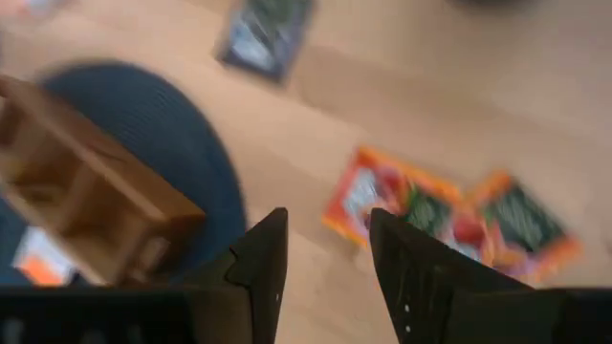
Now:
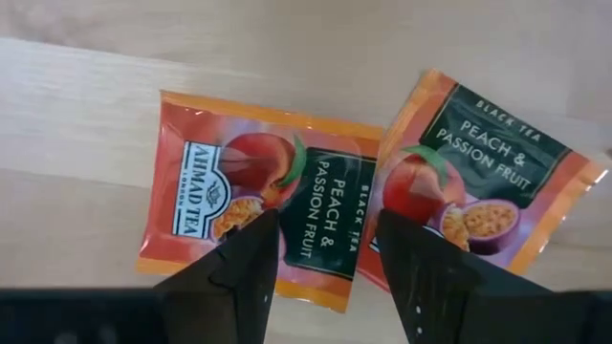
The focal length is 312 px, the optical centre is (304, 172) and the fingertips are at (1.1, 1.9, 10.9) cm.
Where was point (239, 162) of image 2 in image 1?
[382, 186]
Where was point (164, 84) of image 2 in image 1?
[360, 141]
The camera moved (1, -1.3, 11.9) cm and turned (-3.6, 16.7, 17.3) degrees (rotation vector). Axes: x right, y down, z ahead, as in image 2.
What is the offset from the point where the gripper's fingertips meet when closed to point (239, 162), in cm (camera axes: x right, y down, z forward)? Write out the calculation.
In image 1: (382, 186)
Lens distortion: small
Corrected for the turn = (382, 186) rotated by (3.6, -16.7, -17.3) degrees = (289, 157)
Disparity in x = 289 - 239 = 50 px
Pixels from centre = 289 - 304 = -15 px
Depth = (focal length × move right - pixels from centre × move ahead) / disparity = (312 × 1 - (-15) × 11.9) / 50 = (312 - (-178.5)) / 50 = 490.5 / 50 = 9.8 cm
Right of the camera = (x - centre x) × depth / focal length = (239 - 304) × 9.8 / 312 = -2.0 cm
Down from the camera = (y - centre y) × depth / focal length = (162 - 172) × 9.8 / 312 = -0.3 cm
From the fingertips = (right, down, depth) - fingertips = (-2.0, -0.3, 9.8) - (1.1, 1.9, 10.9) = (-3.1, -2.2, -1.1) cm
Between the fingers? no
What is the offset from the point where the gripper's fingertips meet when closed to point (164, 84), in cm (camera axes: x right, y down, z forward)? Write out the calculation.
In image 1: (360, 141)
Lens distortion: small
Corrected for the turn = (360, 141) rotated by (3.6, -16.7, -17.3) degrees = (255, 120)
Disparity in x = 255 - 164 = 91 px
Pixels from centre = 255 - 304 = -49 px
Depth = (focal length × move right - pixels from centre × move ahead) / disparity = (312 × 1 - (-49) × 11.9) / 91 = (312 - (-583.1)) / 91 = 895.1 / 91 = 9.8 cm
Right of the camera = (x - centre x) × depth / focal length = (164 - 304) × 9.8 / 312 = -4.4 cm
Down from the camera = (y - centre y) × depth / focal length = (84 - 172) × 9.8 / 312 = -2.8 cm
From the fingertips = (right, down, depth) - fingertips = (-4.4, -2.8, 9.8) - (1.1, 1.9, 10.9) = (-5.5, -4.7, -1.1) cm
Between the fingers? no
